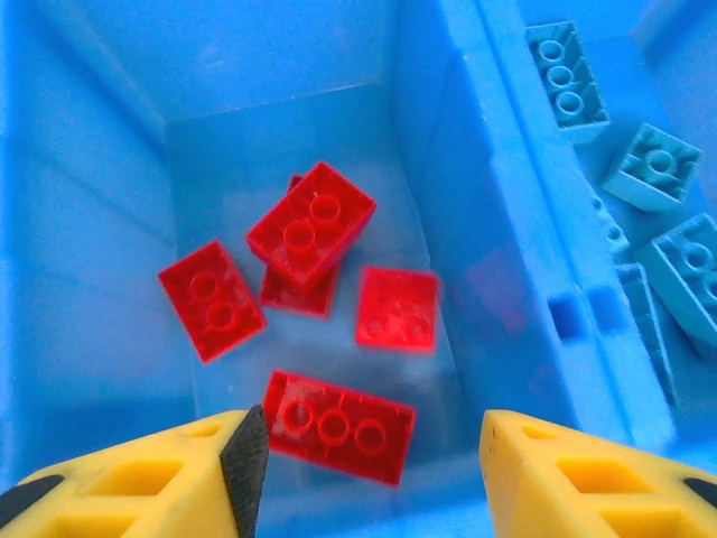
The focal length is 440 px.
Q: Horizontal direction for moving the blue lego located at (651, 176) to the blue bin located at (160, 120)? (left/right)
Options: left | right
A: left
Q: In which vertical direction, as seen in the image, should the gripper move to get farther from the blue lego located at (651, 176)?
Options: down | up
A: down
